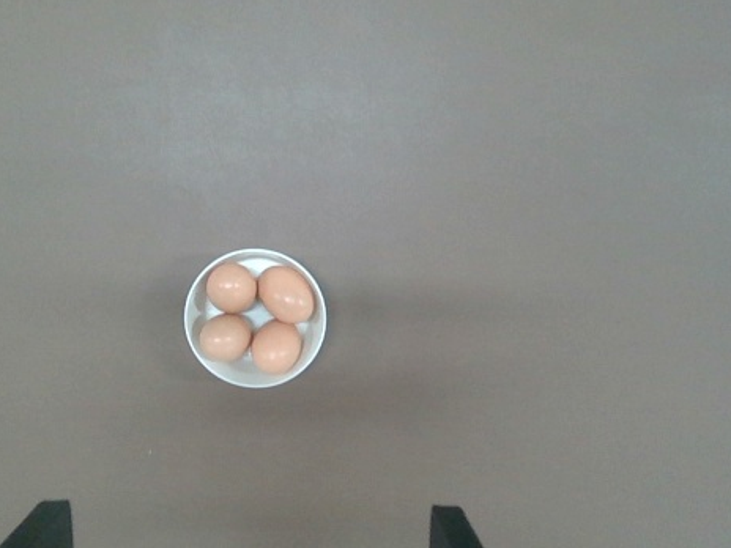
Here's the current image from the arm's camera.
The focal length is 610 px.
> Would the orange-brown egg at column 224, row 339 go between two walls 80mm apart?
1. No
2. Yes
2
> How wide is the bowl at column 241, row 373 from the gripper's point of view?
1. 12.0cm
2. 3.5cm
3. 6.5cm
1
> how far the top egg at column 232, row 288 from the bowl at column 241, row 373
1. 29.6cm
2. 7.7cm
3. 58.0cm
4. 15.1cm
2
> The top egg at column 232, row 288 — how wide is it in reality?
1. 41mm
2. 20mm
1
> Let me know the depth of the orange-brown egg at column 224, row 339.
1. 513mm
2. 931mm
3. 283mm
1
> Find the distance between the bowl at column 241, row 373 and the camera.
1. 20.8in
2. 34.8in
1
